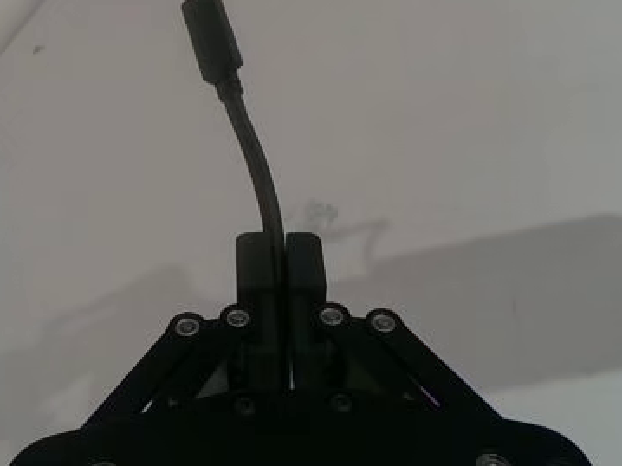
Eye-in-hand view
(1) Depth of the spot at pixel (64,127) from the viewer? Use metres. Tell me briefly.
Solution: Its depth is about 0.426 m.
(2) Estimate, in the real 3D scene, the distance from the spot at pixel (603,362) to the spot at pixel (411,165). Use metres. Tell me briefly.
Solution: I get 0.123 m.
(3) What is the depth value of the spot at pixel (271,113)? Use metres. Tell me briefly.
Solution: I'd say 0.384 m.
(4) Compare the depth of the spot at pixel (14,319) and the spot at pixel (603,362); which is closer to the camera? Tell me briefly.
Solution: The spot at pixel (603,362), I think.
